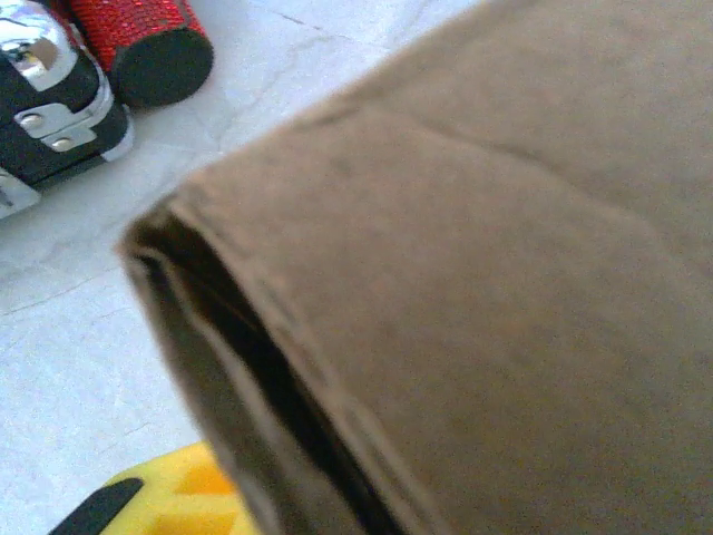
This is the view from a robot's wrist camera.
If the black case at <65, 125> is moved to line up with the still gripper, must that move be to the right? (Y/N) Y
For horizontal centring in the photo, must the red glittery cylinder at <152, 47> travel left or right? right
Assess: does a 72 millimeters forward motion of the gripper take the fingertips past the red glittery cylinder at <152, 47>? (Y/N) N
